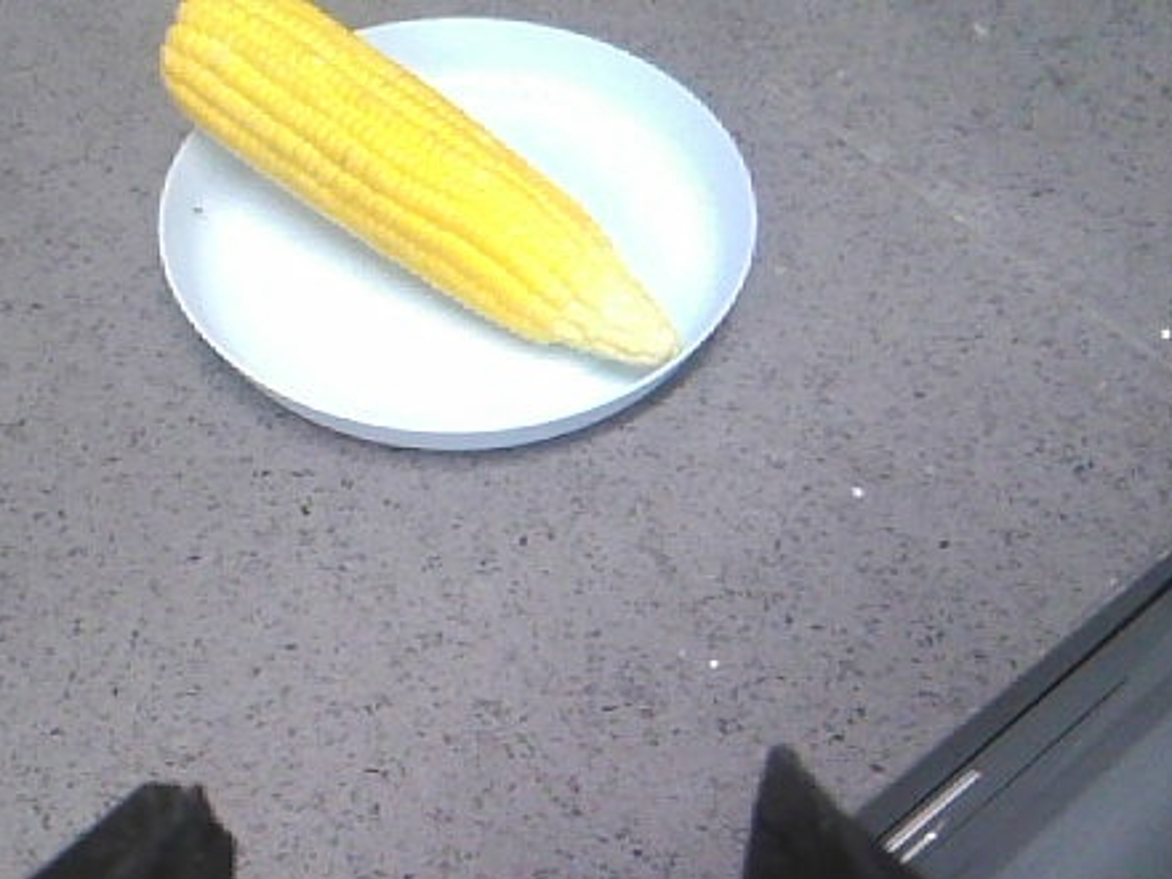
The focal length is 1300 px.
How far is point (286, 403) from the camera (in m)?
0.37
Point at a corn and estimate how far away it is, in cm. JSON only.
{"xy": [275, 78], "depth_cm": 38.1}
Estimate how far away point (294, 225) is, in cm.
42.3
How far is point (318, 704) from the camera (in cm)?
33.1
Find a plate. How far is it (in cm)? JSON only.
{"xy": [320, 320], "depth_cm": 39.8}
